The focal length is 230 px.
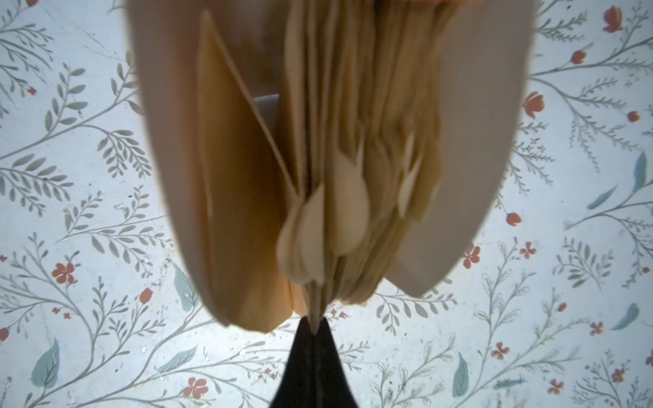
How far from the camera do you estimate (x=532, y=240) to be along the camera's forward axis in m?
0.17

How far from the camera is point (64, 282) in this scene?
0.14m

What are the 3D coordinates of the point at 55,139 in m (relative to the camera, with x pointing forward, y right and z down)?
(0.130, -0.148, -0.032)

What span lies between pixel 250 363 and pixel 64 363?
116mm

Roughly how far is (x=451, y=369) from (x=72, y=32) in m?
0.32

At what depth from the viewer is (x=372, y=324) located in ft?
0.54

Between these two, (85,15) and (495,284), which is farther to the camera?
(495,284)

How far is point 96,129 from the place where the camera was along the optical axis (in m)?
0.13

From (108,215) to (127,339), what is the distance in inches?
3.00

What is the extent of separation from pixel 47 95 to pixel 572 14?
1.074 ft

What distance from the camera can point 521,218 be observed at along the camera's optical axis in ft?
0.54

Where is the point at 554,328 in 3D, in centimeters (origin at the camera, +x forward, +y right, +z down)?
(17.9, 18.8, 9.5)

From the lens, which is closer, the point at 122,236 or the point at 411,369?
the point at 122,236

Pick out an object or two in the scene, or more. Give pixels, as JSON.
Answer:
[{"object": "brown coffee filter", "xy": [320, 300]}]

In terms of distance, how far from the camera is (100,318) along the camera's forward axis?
5.67 inches

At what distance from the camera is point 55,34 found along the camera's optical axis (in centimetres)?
12.4

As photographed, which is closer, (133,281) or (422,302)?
(133,281)

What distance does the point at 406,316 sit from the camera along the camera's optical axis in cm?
16.5
